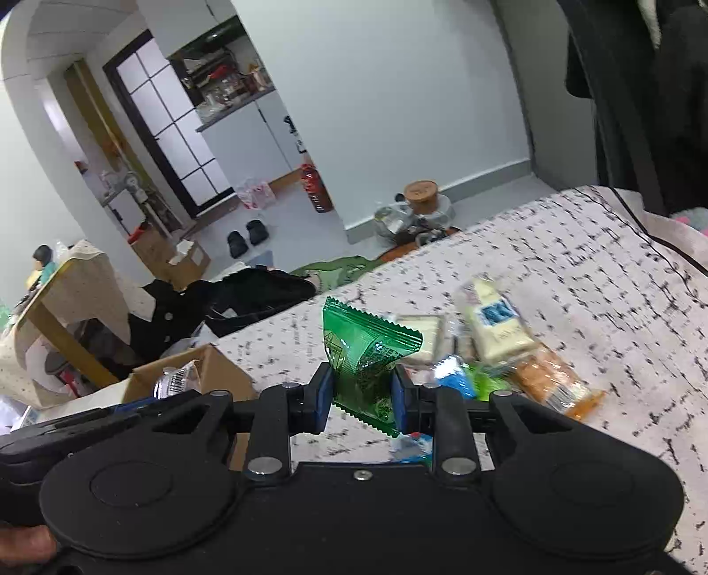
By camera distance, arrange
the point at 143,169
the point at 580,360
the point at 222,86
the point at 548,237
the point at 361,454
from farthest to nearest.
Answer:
1. the point at 143,169
2. the point at 222,86
3. the point at 548,237
4. the point at 361,454
5. the point at 580,360

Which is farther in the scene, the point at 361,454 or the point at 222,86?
the point at 222,86

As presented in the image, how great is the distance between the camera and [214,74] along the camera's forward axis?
212.0 cm

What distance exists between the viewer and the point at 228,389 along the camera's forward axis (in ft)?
1.07

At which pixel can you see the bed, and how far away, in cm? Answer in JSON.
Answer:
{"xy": [598, 288], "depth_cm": 28.2}

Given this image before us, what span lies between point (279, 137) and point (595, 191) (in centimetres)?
230.5

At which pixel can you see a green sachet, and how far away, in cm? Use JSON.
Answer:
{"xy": [365, 354], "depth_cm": 13.1}

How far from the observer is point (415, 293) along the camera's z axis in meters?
0.40

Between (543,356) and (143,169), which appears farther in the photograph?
(143,169)

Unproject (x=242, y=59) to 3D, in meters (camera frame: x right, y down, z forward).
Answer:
(-1.022, -1.976, 2.159)

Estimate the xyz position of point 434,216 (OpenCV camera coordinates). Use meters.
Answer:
(0.280, -0.292, 1.243)

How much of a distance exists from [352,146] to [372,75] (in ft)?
1.01

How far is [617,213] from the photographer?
12.21 inches

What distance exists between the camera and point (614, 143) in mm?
336

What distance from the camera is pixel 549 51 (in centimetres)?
76.5

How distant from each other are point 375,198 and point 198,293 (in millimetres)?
925

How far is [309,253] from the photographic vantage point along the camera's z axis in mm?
1559

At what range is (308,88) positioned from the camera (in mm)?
1079

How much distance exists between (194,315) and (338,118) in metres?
1.03
